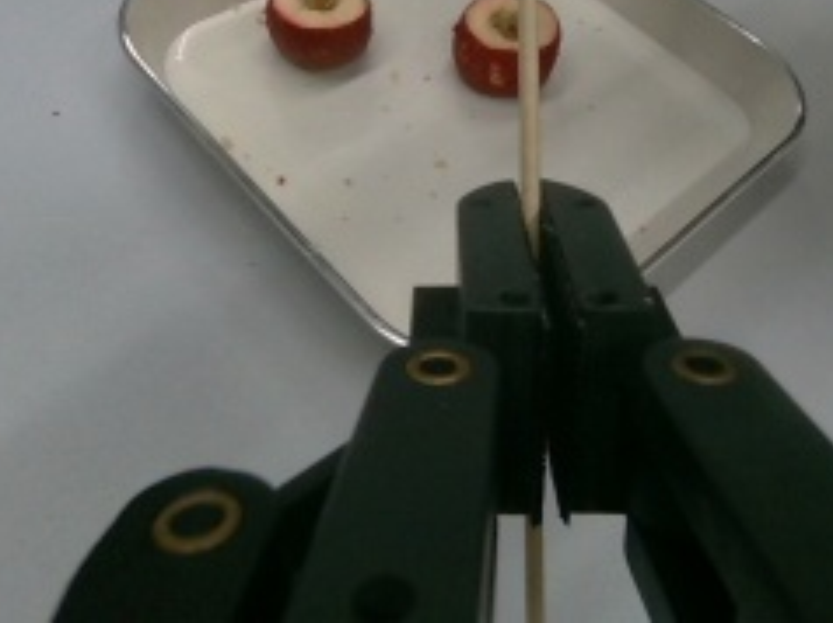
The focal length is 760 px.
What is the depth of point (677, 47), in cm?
24.2
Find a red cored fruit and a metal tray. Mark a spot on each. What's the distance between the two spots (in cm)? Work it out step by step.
Red cored fruit: at (316, 1), depth ≈ 21.7 cm
Metal tray: at (358, 145), depth ≈ 20.2 cm
Difference across the image ≈ 4.4 cm
Depth difference = 21.7 - 20.2 = 1.5 cm
Distance = √(difference across the image² + depth difference²) = √(4.4² + 1.5²) = 4.6 cm
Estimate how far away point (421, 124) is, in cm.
20.9
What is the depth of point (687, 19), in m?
0.238
